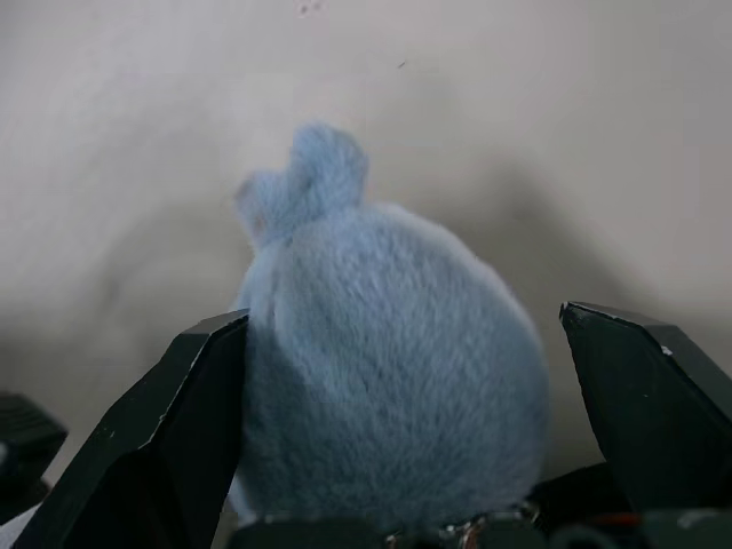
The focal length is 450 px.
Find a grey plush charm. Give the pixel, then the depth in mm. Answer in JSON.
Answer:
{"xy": [383, 379], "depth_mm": 75}

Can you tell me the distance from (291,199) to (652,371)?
0.242 ft

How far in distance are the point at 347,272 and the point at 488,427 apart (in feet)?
0.117

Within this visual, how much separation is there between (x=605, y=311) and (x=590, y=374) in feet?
0.043

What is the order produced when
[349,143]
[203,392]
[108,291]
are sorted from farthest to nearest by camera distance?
[108,291], [349,143], [203,392]

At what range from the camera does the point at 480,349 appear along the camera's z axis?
0.077 m

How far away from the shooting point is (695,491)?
6.4 cm

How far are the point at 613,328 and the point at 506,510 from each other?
37 mm

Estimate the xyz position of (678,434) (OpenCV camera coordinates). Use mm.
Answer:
(47, 24, 66)

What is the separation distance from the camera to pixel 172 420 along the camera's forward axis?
6.2cm

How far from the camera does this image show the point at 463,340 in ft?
0.253

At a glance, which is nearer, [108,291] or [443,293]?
[443,293]

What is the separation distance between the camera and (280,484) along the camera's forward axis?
0.078 metres

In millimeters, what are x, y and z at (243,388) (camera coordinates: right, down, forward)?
(-22, 21, 84)

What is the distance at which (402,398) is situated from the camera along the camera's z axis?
7.4 centimetres

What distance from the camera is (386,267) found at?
0.268 ft

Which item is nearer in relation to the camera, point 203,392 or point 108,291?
point 203,392

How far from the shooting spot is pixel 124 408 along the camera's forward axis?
6.4cm
